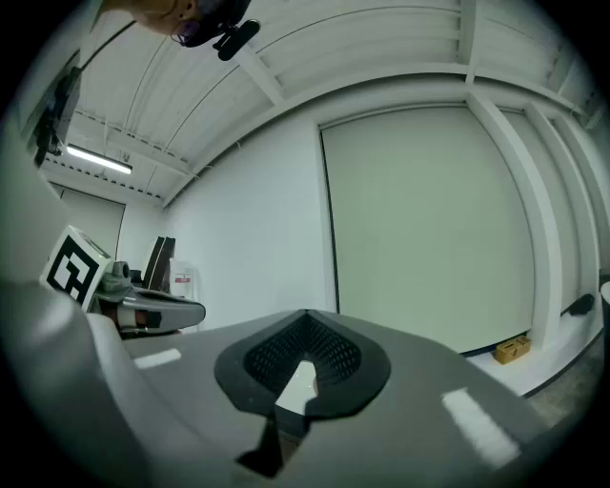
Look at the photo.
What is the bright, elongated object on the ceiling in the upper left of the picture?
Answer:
A tube-style ceiling light
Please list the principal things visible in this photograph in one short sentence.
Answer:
The view includes a dark gripper on a grey body, a black-and-white marker cube, a pale wall panel, a ceiling light, and a small yellowish-brown box.
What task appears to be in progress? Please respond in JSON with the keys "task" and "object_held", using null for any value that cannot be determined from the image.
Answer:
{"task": null, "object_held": null}
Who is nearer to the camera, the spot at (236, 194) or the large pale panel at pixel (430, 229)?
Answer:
The large pale panel at pixel (430, 229)
